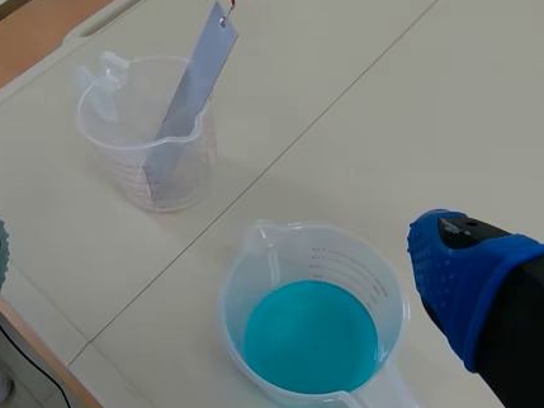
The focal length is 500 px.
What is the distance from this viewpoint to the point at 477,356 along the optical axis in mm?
96

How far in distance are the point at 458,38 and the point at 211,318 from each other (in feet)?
1.12

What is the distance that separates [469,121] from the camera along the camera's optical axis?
41.4 centimetres

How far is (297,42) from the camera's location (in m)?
0.48

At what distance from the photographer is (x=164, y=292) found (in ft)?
1.15

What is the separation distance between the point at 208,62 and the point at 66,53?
0.24 meters

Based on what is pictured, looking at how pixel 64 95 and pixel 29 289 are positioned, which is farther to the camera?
pixel 64 95

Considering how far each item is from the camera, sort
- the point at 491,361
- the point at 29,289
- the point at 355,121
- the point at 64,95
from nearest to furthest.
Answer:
the point at 491,361 < the point at 29,289 < the point at 355,121 < the point at 64,95

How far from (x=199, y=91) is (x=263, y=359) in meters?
0.18

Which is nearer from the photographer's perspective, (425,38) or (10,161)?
(10,161)

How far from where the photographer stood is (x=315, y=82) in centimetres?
44.9

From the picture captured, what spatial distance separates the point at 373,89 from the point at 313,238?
0.691 ft

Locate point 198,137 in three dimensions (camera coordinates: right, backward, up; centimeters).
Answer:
(-4.8, -32.5, 4.4)

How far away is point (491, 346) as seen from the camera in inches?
3.59

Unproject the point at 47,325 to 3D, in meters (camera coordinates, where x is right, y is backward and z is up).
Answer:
(-0.159, -0.342, -0.086)

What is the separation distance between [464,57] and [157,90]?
0.902 feet

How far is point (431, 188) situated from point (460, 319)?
0.986 feet

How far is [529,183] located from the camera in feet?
1.24

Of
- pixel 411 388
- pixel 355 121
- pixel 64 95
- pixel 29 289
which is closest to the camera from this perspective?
pixel 411 388

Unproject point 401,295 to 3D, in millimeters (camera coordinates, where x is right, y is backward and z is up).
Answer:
(66, -256, -47)

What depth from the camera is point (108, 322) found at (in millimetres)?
340

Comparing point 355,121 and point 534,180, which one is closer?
point 534,180

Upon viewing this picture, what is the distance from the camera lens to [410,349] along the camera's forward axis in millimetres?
316
